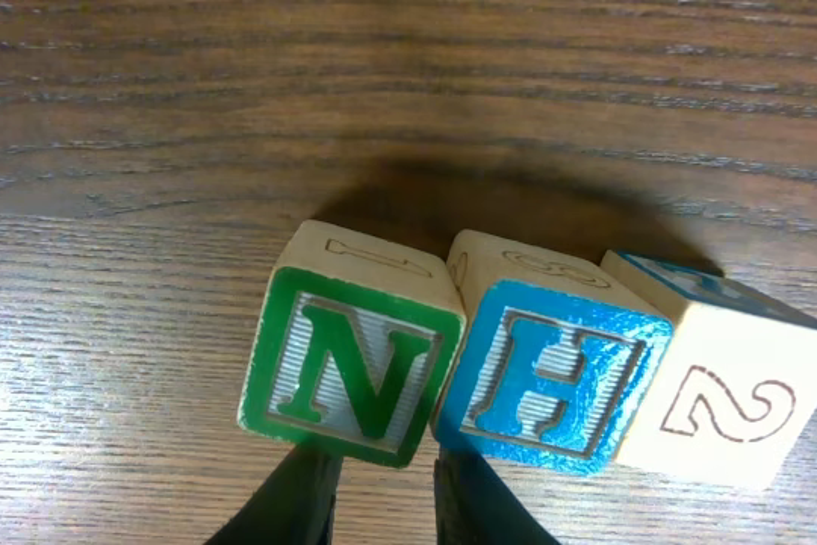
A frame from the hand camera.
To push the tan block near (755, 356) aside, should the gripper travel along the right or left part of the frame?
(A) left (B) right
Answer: (B)
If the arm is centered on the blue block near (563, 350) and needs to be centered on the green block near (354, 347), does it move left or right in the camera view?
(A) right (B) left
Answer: (B)
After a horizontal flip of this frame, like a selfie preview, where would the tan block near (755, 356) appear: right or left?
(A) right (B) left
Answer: (B)
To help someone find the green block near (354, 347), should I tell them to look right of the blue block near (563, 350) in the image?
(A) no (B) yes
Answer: (A)
